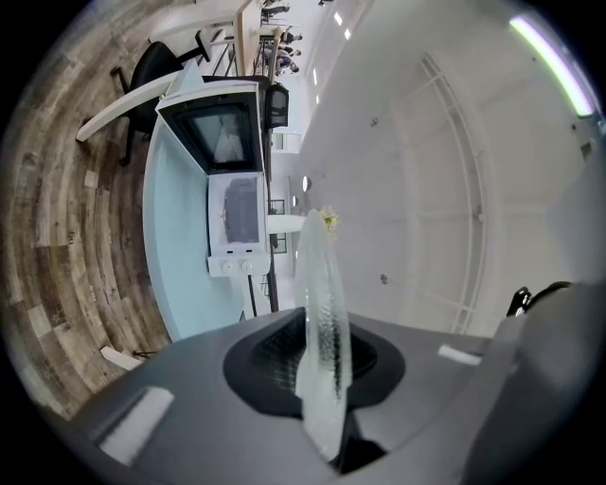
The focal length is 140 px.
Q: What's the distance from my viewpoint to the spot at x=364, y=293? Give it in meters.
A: 3.63 m
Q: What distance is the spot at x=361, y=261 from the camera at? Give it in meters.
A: 3.73 m
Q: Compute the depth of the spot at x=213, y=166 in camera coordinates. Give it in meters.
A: 0.45 m
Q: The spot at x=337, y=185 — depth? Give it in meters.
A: 4.36 m
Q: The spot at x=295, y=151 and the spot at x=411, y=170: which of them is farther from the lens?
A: The spot at x=295, y=151
